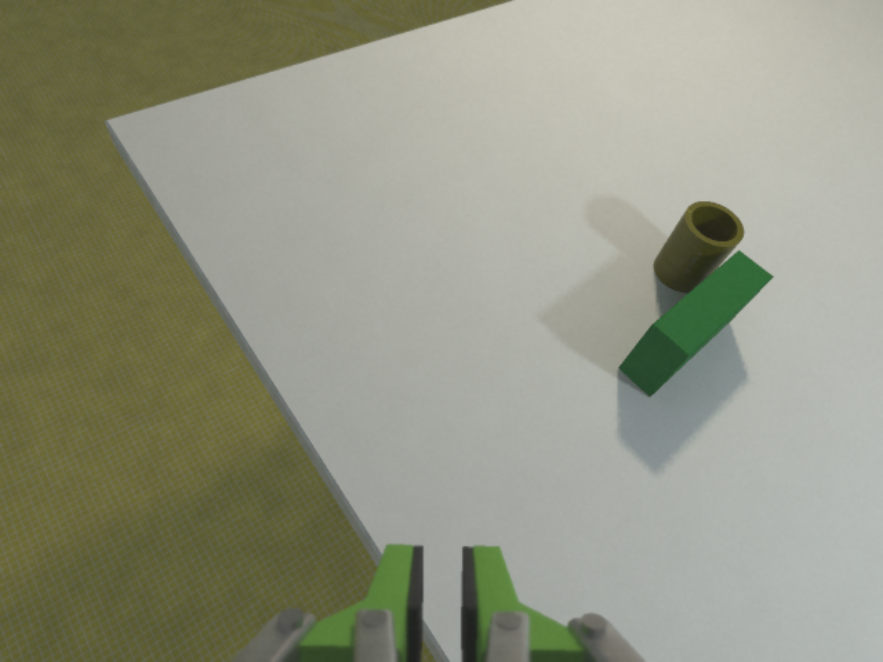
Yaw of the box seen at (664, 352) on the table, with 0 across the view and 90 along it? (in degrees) 42
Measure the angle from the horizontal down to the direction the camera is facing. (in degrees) 57
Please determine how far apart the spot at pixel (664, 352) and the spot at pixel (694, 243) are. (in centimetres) 9.4
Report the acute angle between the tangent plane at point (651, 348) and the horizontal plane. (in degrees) 90
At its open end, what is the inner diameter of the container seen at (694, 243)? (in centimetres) 3.3
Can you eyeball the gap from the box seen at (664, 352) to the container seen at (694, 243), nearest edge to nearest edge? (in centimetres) 0.5
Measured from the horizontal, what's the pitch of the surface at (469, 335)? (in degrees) 0
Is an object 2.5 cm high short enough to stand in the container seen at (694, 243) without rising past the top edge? yep
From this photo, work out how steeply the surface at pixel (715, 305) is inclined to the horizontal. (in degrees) 0
